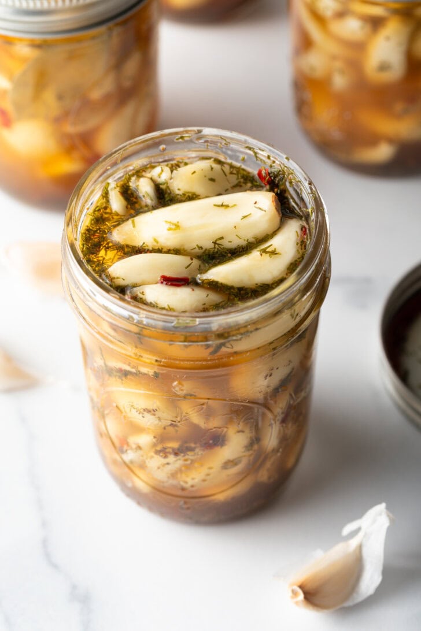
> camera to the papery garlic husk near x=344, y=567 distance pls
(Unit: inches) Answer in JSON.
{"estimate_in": 14.6}
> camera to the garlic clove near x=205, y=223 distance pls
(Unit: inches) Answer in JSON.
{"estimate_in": 13.5}
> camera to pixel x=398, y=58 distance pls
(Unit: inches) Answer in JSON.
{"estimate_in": 17.2}
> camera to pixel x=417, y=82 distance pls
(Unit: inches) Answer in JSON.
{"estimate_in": 17.5}
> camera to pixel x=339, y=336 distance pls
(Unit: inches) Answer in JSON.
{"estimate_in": 17.5}
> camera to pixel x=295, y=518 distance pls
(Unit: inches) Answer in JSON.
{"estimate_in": 15.6}
